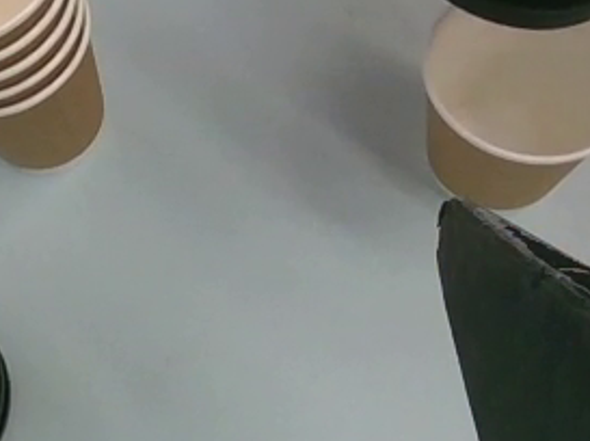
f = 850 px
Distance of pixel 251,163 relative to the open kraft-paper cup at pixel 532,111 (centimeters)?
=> About 14.5 centimeters.
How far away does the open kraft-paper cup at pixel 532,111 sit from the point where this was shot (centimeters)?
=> About 44.1 centimeters.
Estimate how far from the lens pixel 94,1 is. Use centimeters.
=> About 48.2 centimeters.
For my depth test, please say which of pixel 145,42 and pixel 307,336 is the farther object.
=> Pixel 145,42.
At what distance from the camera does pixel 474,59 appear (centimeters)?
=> About 41.0 centimeters.
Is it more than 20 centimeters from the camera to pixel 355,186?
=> Yes.
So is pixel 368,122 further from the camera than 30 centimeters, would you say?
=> Yes.
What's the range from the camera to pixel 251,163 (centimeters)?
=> About 44.0 centimeters.
